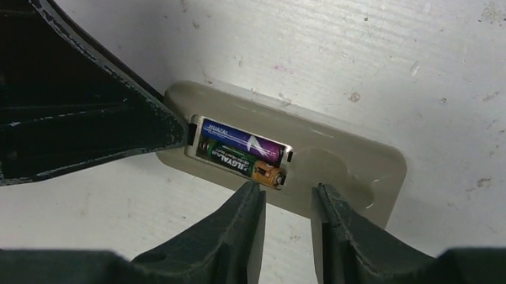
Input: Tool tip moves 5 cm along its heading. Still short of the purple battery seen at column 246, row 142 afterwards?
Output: No
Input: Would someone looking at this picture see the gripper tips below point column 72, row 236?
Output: No
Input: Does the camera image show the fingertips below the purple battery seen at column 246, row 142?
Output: Yes
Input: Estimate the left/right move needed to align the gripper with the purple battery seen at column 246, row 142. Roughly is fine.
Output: Left by 2 cm
